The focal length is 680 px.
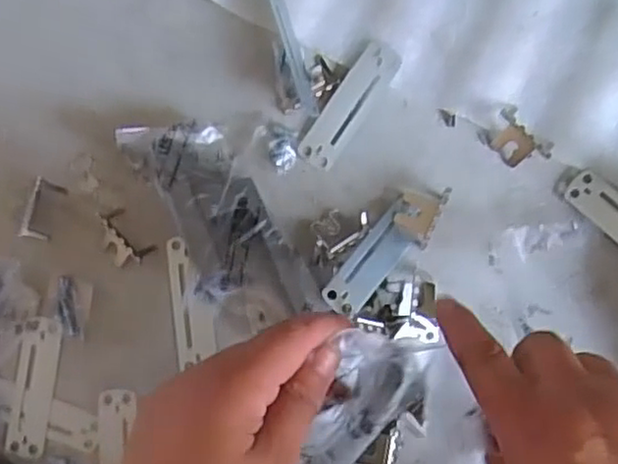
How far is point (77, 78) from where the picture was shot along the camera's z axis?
481 mm

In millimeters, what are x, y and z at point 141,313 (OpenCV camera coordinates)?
(-117, 57, 471)

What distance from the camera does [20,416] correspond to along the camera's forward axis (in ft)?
1.531

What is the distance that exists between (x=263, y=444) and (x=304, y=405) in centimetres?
2.8

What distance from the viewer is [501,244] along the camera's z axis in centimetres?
45.0

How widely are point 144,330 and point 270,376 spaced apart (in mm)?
223

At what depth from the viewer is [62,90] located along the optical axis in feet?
1.575

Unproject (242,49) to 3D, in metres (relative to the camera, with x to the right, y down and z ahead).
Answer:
(-0.047, -0.128, 0.482)

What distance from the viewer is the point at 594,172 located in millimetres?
464

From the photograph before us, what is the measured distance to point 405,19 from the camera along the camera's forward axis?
474mm

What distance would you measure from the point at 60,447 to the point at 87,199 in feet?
0.565

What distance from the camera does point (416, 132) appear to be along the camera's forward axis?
0.475m

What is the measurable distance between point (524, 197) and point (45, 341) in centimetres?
34.6

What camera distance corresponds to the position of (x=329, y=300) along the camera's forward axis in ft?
1.448

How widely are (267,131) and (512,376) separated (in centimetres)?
25.2

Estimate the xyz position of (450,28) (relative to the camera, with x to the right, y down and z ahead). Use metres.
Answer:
(0.098, -0.140, 0.471)

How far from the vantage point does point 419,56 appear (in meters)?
0.474

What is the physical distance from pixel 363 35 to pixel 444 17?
57 mm
